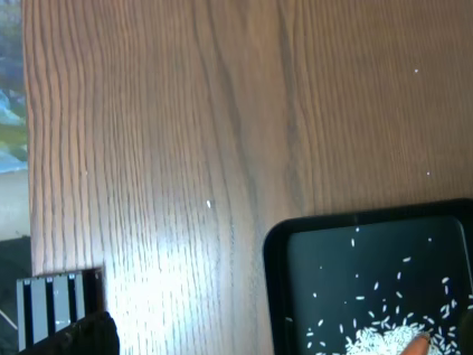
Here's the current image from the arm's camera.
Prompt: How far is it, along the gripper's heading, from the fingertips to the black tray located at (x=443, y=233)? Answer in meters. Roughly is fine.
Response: roughly 0.21m

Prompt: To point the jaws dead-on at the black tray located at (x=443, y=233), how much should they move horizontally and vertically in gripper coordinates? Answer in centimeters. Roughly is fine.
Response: right: 14cm / down: 9cm

